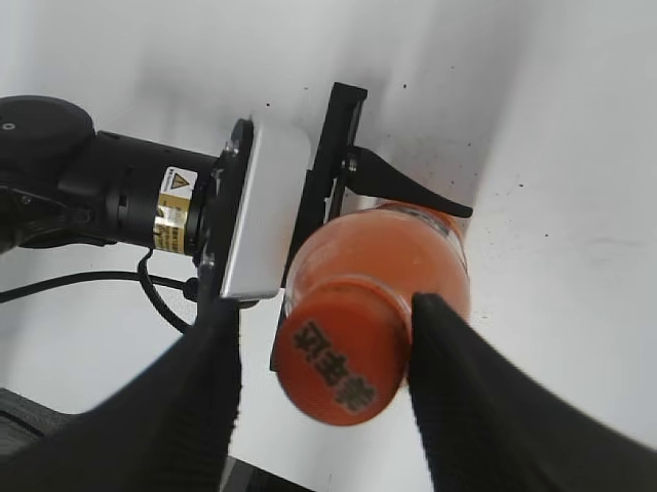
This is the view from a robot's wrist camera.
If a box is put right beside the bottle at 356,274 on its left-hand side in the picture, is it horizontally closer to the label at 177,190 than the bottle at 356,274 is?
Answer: Yes
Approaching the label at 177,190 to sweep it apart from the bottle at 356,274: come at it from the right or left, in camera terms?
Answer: Right
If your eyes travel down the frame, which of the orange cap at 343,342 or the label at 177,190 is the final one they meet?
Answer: The orange cap
